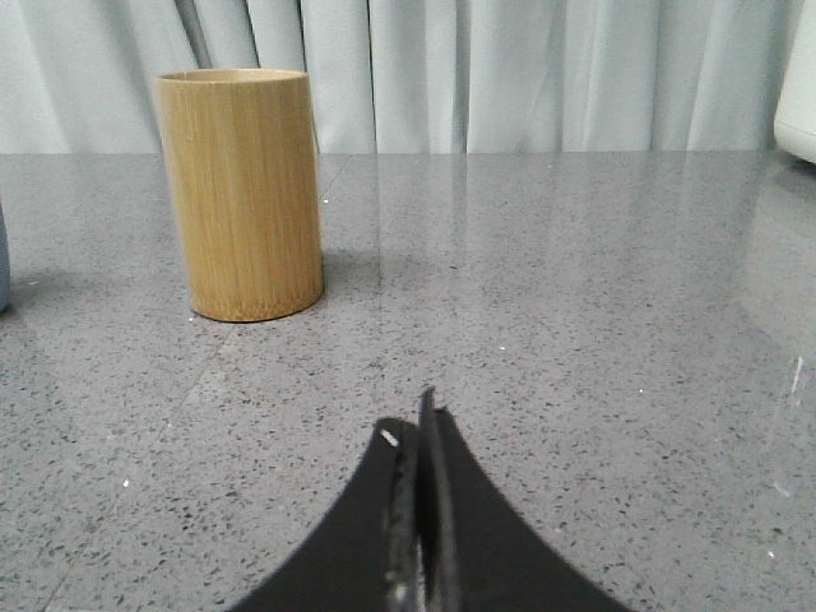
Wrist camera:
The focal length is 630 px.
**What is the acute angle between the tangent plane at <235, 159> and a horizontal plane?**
90°

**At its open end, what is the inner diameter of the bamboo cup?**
75 millimetres

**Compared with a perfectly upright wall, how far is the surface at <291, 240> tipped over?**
2°

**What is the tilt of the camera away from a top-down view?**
64°

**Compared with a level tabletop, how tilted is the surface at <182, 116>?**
87°

